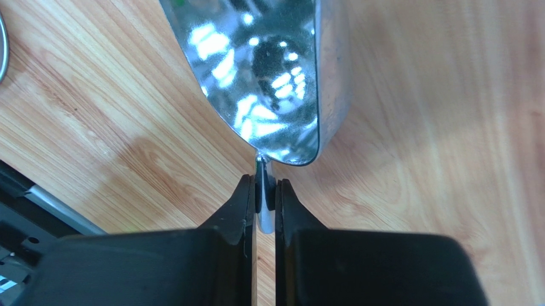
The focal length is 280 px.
The surface at (247, 155) sits 15.3 cm from the camera.
In the real scene, the surface at (158, 96) and the surface at (127, 14) are separated by 3.7 cm, point to point.
Measured from the camera, the surface at (127, 14) is 11.5 cm away.
Going straight from the surface at (116, 75) to the surface at (247, 155) covers 7.5 cm.
The photo places the surface at (158, 96) at a depth of 13.4 cm.
Along the camera's viewing axis, the surface at (231, 72) is 9.4 cm out.
